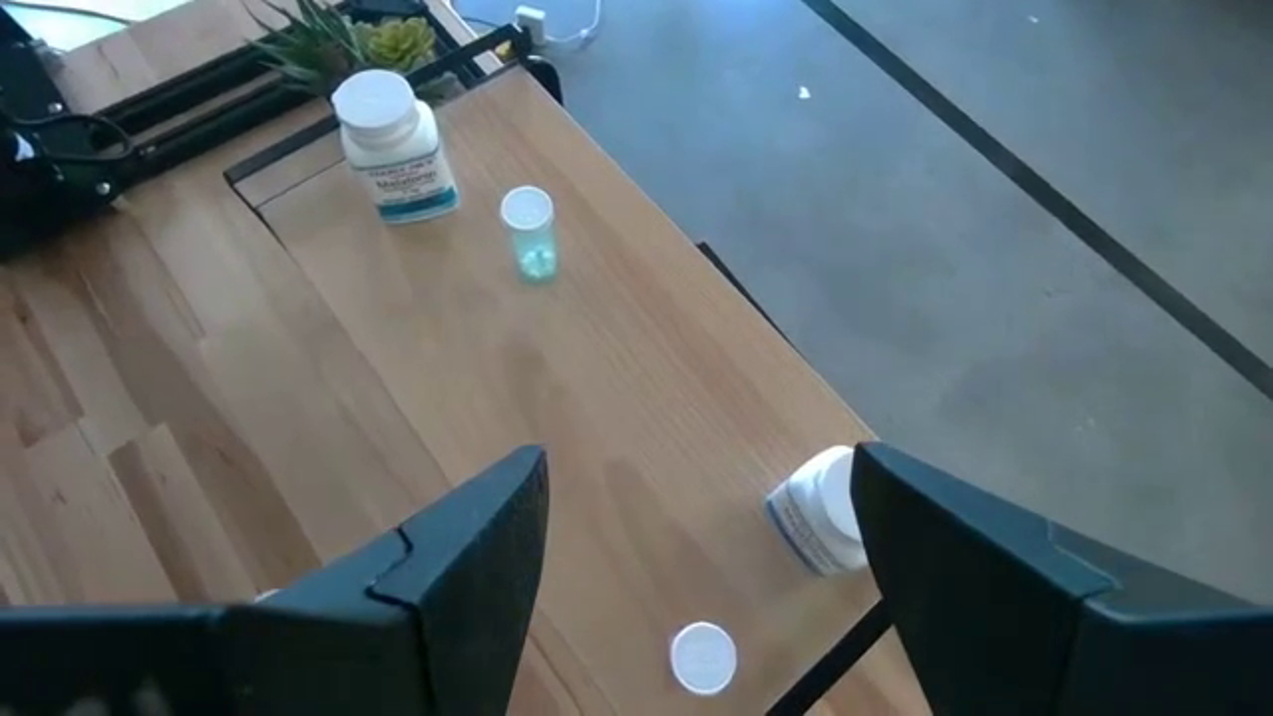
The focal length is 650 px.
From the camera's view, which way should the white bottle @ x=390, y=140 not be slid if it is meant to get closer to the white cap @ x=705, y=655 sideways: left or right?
left
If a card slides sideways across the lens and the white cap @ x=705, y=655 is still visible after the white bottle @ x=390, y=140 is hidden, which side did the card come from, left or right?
left
